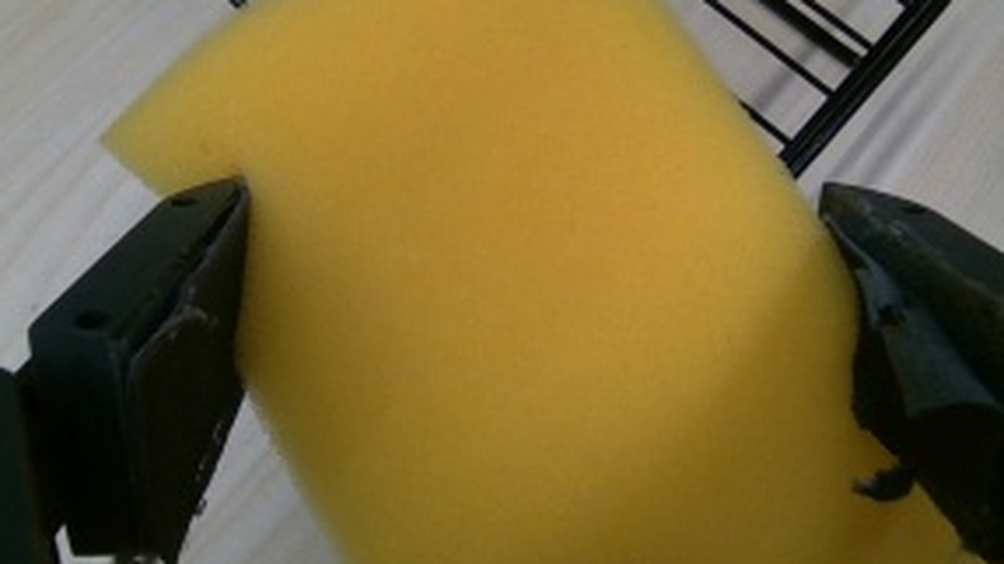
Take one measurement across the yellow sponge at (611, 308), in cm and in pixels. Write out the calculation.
True span ≈ 7.4 cm
Endpoints: (301, 486), (799, 201)
Span in pixels = √((799 − 301)² + (486 − 201)²) = 574 px
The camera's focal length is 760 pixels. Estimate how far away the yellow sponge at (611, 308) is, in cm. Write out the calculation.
Distance = focal length × true span / span in pixels = 760 × 7.4 / 574 = 9.8 cm
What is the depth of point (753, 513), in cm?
8.8
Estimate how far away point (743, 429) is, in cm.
8.9
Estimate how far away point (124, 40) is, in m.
0.232
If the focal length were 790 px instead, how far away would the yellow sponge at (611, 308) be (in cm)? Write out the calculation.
Distance = focal length × true span / span in pixels = 790 × 7.4 / 574 = 10.2 cm
